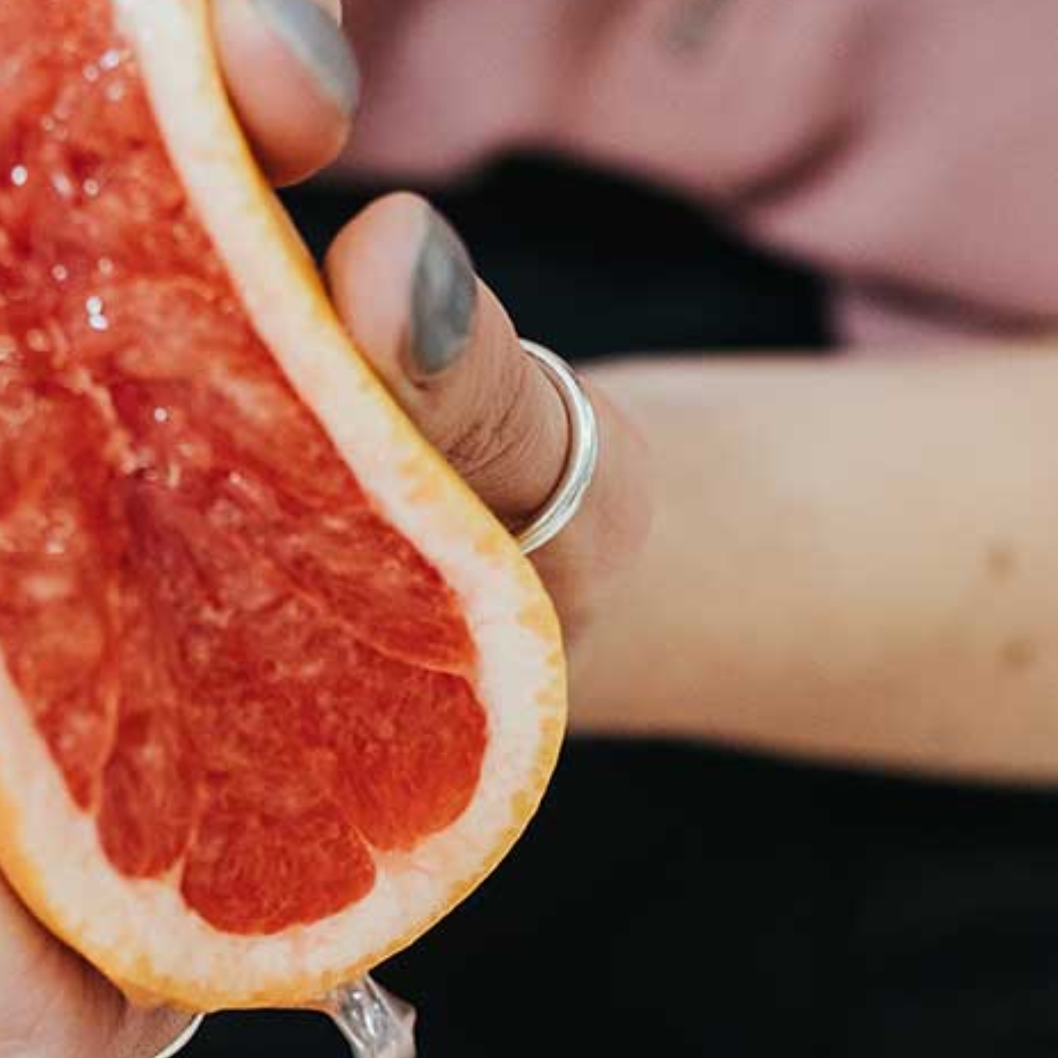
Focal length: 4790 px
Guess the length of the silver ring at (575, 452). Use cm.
1.8 centimeters
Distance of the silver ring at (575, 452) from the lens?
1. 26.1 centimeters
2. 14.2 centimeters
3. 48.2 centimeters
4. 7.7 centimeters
3
